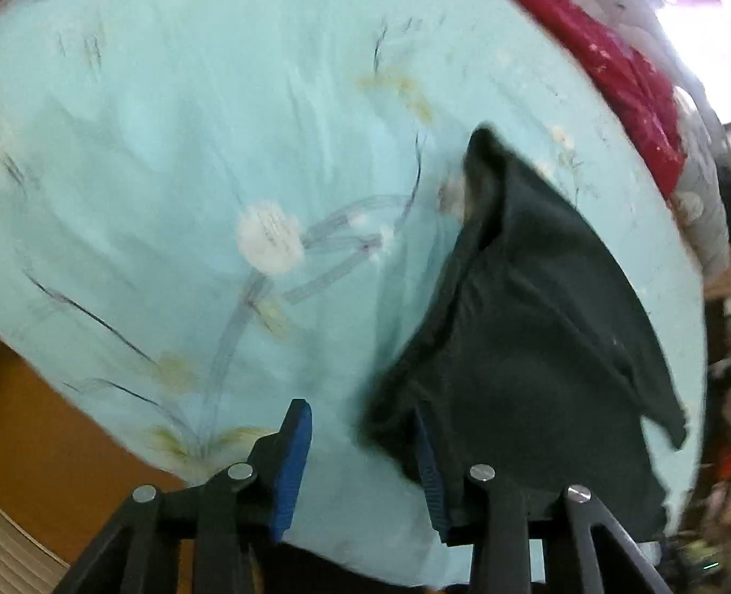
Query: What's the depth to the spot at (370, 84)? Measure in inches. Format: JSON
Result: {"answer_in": 7.9}
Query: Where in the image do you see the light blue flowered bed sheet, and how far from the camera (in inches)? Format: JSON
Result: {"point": [207, 151], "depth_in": 5.5}
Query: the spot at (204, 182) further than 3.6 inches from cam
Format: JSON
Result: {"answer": true}
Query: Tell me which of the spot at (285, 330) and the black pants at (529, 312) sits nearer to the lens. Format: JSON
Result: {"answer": "spot at (285, 330)"}
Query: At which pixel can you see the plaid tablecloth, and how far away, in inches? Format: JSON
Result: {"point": null, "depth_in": null}
